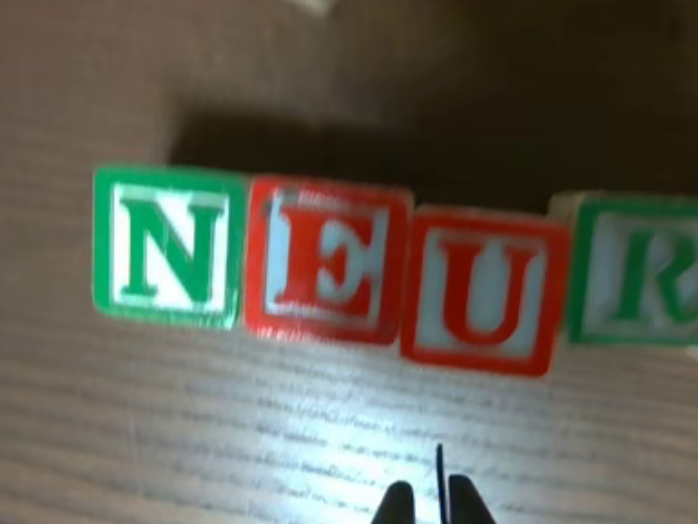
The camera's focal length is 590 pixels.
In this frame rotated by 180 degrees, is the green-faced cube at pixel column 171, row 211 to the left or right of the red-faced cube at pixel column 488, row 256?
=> Right
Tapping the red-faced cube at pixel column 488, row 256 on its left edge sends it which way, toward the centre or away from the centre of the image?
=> Away from the centre
